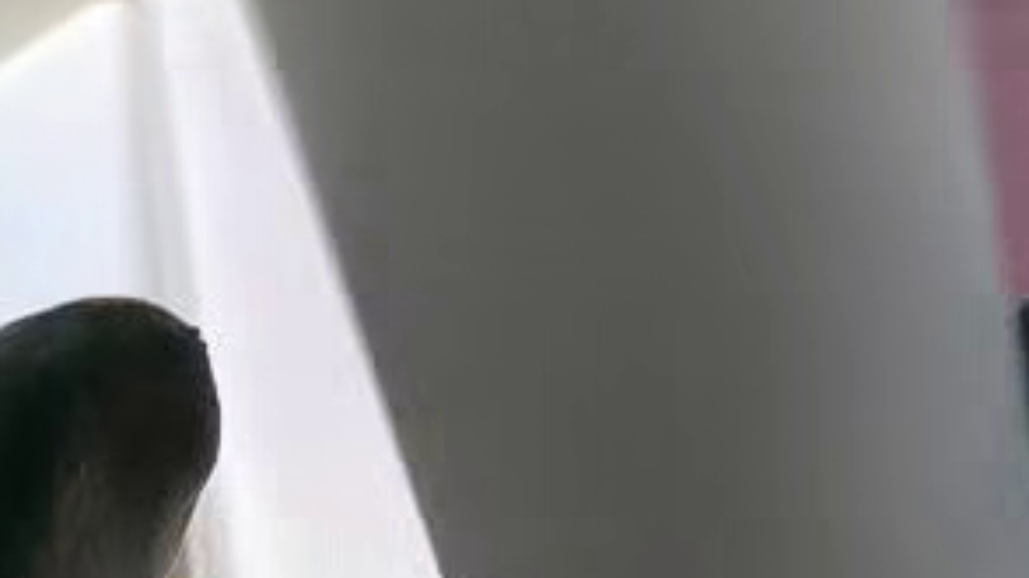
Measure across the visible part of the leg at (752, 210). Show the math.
True span ≈ 3.4 cm
Edge pixels: (350, 299), (986, 159)
Apparent span = √((986 − 350)² + (299 − 159)²) = 651 px
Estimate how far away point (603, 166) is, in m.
0.062
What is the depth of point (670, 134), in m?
0.061
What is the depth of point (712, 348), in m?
0.065
